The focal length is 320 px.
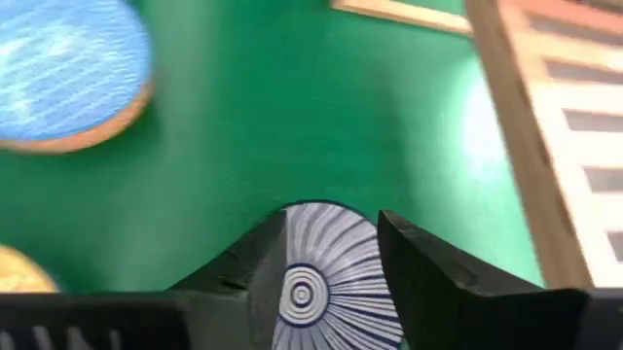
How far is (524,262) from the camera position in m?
0.32

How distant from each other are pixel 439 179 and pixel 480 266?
26.5 cm

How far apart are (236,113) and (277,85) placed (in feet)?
0.16

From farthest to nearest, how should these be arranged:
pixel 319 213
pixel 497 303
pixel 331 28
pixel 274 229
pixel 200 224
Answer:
pixel 331 28
pixel 319 213
pixel 200 224
pixel 274 229
pixel 497 303

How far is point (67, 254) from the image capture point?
0.655ft

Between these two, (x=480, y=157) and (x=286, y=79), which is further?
(x=480, y=157)

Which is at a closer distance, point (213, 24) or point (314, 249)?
point (314, 249)

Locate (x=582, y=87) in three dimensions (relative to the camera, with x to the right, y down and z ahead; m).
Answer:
(0.131, -0.043, 0.152)

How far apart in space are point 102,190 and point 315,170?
0.16 metres

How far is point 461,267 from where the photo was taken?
0.07 meters

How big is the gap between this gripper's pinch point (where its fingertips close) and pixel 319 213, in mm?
148

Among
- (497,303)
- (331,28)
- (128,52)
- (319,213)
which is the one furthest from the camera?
(331,28)

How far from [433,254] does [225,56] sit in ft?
0.85

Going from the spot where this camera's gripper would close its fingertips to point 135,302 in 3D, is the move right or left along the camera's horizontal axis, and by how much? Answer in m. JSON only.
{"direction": "left", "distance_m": 0.029}

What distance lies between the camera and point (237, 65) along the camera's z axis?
0.922 ft

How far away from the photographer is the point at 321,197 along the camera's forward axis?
0.27 m

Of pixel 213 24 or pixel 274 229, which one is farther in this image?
pixel 213 24

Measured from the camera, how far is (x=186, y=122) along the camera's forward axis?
0.25 metres

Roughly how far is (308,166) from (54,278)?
0.619 ft

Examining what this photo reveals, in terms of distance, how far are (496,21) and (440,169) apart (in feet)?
0.58

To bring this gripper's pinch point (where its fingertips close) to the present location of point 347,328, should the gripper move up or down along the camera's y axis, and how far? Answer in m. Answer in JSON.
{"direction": "down", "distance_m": 0.094}

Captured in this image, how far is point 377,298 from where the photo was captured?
24.4cm

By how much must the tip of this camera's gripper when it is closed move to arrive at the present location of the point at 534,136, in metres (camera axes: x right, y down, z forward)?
(0.089, -0.036, 0.030)

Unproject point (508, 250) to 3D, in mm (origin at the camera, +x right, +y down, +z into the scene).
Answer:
(201, 76, 318)

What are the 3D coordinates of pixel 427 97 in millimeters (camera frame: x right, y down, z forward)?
(129, -85, 346)

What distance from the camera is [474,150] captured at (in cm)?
34.5

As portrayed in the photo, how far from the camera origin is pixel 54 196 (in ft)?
0.68
